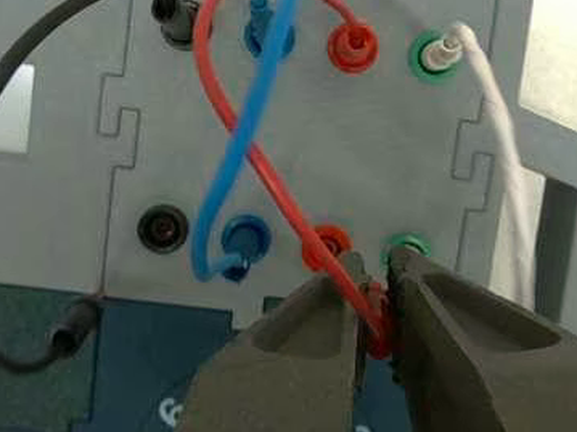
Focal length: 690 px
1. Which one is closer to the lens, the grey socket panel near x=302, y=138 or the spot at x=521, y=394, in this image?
spot at x=521, y=394
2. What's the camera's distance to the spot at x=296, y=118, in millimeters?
189
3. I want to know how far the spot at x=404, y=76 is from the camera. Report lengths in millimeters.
187
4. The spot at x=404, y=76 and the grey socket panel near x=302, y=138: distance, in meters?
0.033
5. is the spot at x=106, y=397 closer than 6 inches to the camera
no
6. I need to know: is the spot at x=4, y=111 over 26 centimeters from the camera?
no
